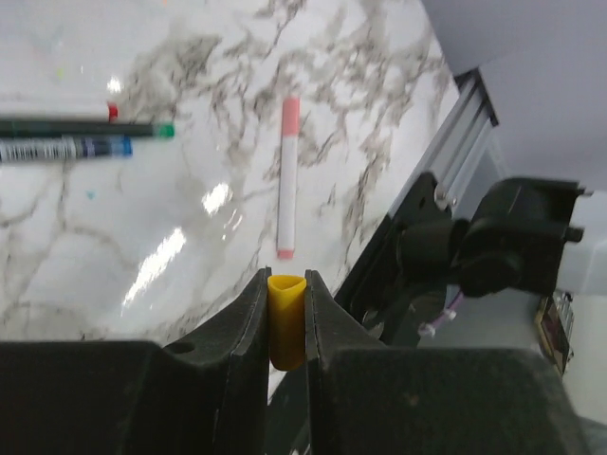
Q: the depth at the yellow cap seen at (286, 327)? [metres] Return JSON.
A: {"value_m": 0.119}
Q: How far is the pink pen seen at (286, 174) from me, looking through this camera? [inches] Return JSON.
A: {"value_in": 11.1}
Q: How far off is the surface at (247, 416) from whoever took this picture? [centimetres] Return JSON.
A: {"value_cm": 8.1}
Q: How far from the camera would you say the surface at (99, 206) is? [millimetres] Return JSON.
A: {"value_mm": 198}
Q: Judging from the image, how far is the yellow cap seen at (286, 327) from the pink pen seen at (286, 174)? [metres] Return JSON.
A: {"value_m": 0.180}
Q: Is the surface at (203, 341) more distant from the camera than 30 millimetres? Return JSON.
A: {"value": true}
